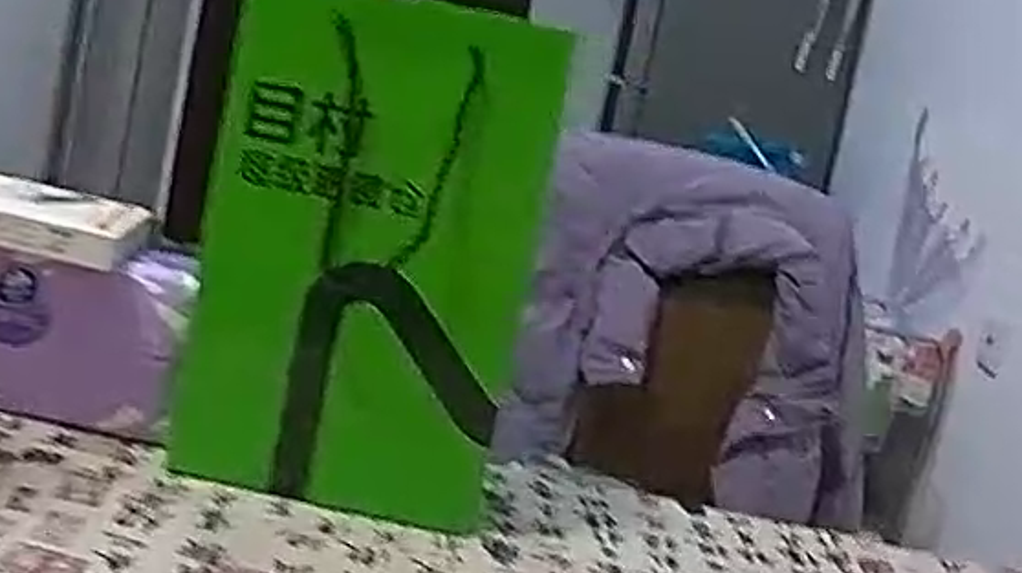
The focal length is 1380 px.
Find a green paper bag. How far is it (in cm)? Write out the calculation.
Pixel: (385, 136)
Endpoints: (206, 219), (529, 283)
Size in pixels = sqrt((529 - 206)^2 + (283 - 219)^2) = 329 px
Physical size ≈ 17.4 cm
Depth = focal length * physical size / size in pixels = 1380 * 17.4 / 329 = 73.0 cm
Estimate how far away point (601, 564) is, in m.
0.73
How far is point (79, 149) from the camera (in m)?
4.25
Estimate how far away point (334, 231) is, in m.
0.72
